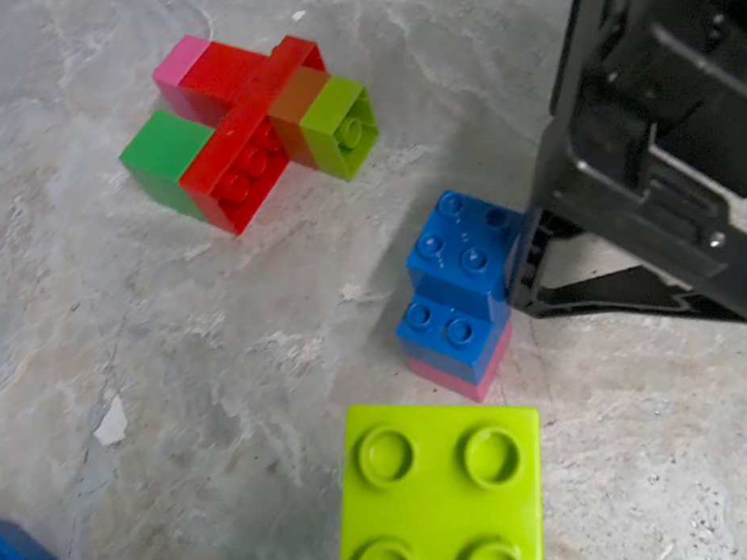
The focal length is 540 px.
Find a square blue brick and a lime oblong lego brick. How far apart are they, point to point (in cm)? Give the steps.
Square blue brick: pixel (452, 341), depth ≈ 19.2 cm
Lime oblong lego brick: pixel (340, 130), depth ≈ 25.8 cm
Difference across the image ≈ 10.6 cm
Depth difference = 25.8 − 19.2 = 6.6 cm
Total distance = √(difference across the image² + depth difference²) = √(10.6² + 6.6²) = 12.5 cm
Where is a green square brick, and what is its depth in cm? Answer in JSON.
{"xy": [169, 141], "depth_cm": 26.0}
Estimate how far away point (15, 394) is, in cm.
25.3
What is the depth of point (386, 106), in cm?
29.0
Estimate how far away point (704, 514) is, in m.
0.189
